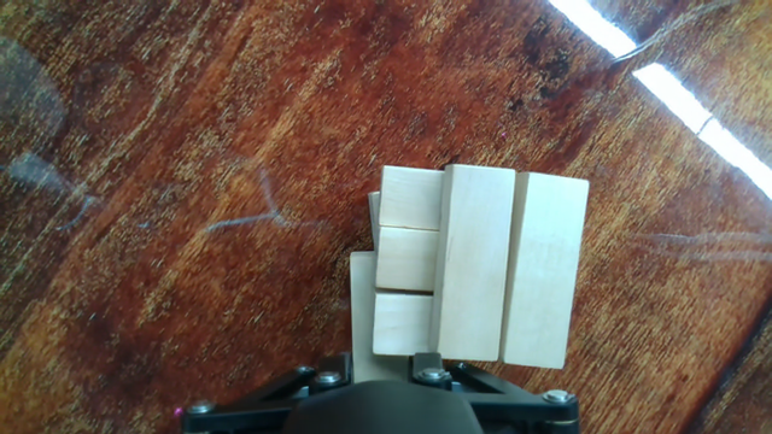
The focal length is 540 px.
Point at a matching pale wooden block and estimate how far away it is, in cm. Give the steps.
Pixel: (550, 197)
Opposite edges: (533, 366), (553, 176)
Size in the image = √((553 - 533)² + (366 - 176)²) = 191 px
Actual size ≈ 7.5 cm
Depth = focal length · actual size / size in the image = 540 · 7.5 / 191 = 21.2 cm
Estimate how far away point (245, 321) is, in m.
0.307
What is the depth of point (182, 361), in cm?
30.4
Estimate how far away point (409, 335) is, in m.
0.226
